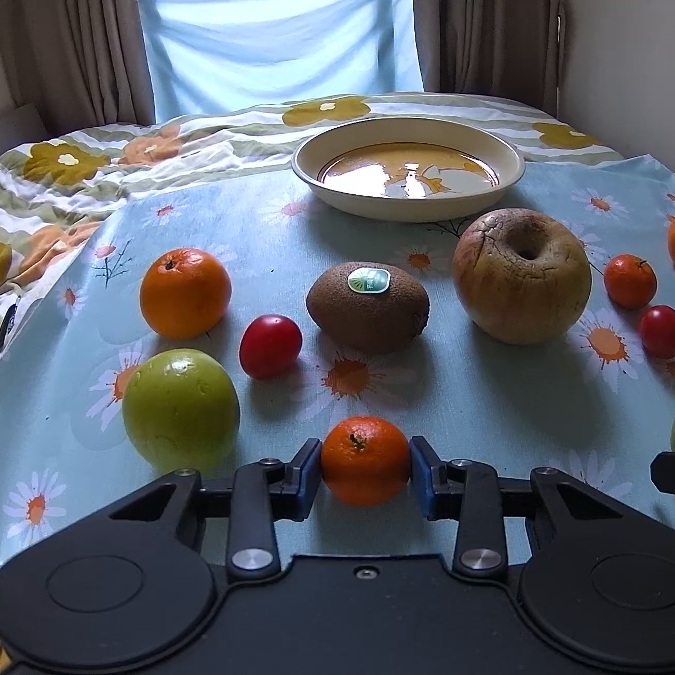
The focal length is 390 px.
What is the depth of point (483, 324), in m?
0.181
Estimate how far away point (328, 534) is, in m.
0.146
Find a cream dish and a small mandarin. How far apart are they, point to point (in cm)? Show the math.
Cream dish: pixel (406, 171), depth ≈ 32.0 cm
Small mandarin: pixel (366, 459), depth ≈ 12.8 cm
Difference in the image plane ≈ 20.7 cm
Depth difference = 32.0 − 12.8 = 19.2 cm
Straight-line distance = √(difference in the image plane² + depth difference²) = √(20.7² + 19.2²) = 28.2 cm
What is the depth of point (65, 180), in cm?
77.3
